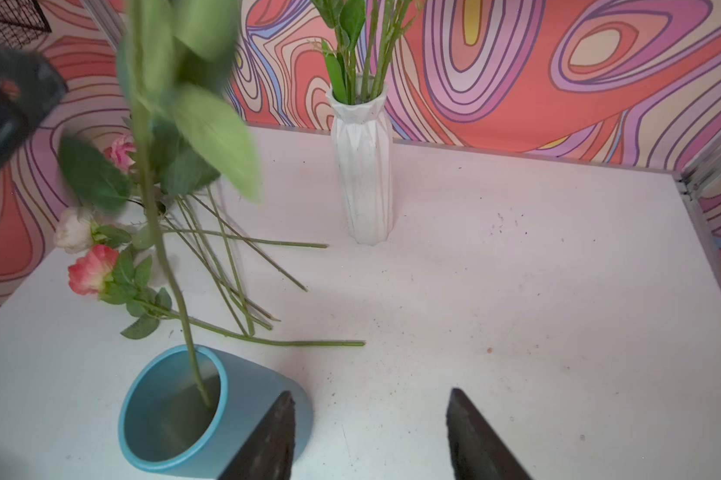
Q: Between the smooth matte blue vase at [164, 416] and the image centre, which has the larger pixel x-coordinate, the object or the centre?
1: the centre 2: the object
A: 1
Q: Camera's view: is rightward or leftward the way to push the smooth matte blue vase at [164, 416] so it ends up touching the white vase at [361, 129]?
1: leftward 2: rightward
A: 2
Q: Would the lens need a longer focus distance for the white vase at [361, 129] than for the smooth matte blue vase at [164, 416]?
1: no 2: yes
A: 2
